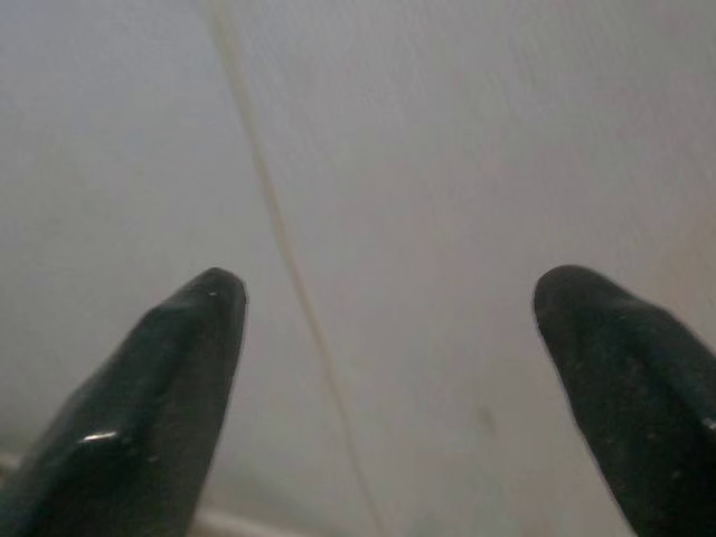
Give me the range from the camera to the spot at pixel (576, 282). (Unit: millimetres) 89 mm.
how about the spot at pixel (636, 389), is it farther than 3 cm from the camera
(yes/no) Yes.
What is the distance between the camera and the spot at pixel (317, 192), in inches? 11.2 in.
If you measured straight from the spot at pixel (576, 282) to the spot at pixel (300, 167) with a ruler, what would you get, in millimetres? 212 mm.
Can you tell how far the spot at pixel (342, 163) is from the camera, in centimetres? 26.5 cm.
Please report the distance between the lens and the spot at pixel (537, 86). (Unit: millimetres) 207 mm.
